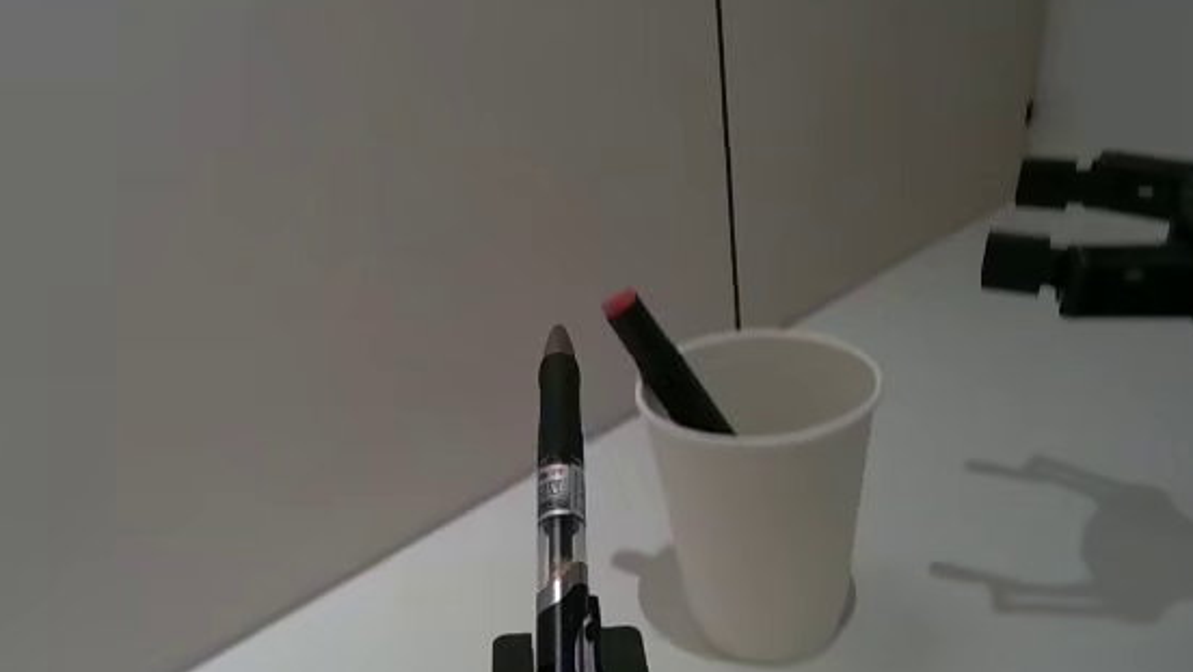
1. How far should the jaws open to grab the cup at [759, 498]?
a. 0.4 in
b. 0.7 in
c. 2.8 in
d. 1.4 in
c
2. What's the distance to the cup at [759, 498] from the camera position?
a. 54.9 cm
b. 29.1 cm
b
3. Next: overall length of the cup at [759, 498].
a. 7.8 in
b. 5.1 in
b
